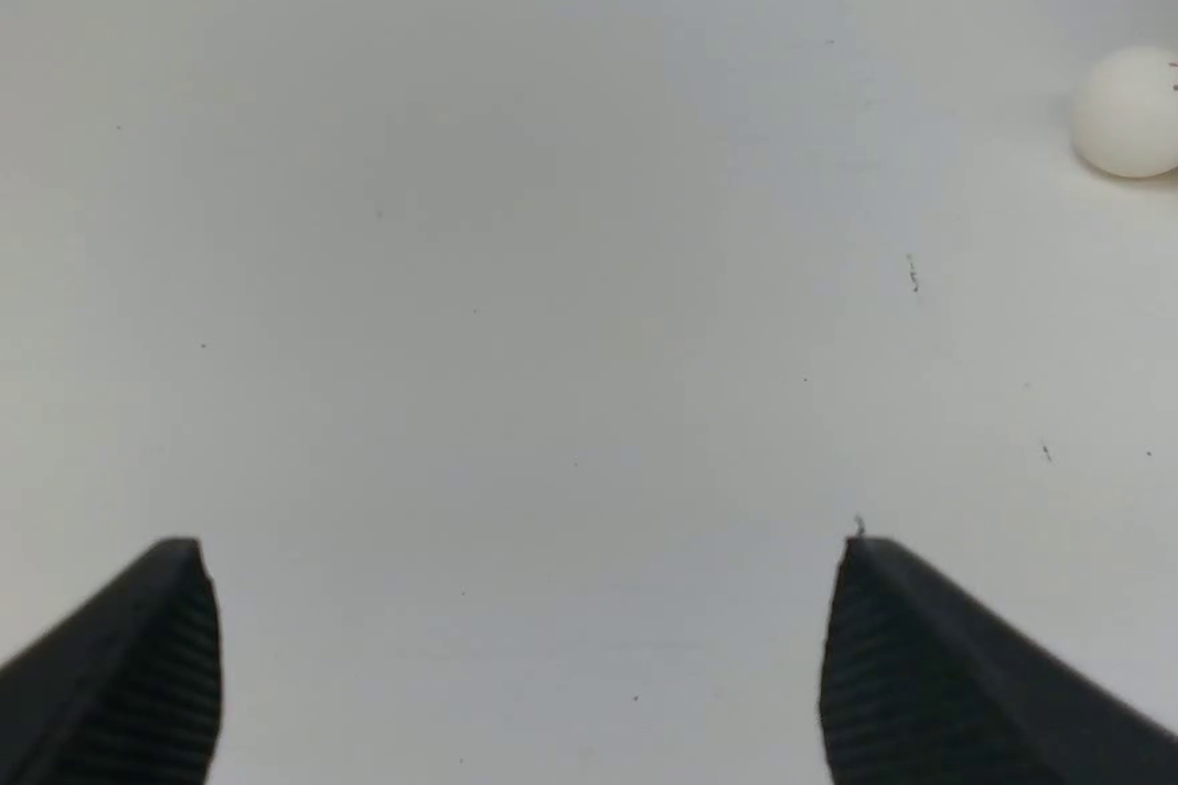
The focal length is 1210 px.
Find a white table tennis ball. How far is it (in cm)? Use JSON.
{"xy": [1149, 96], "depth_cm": 35.7}
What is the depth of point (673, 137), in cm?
41.3
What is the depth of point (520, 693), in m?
0.258
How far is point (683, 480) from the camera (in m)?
0.299
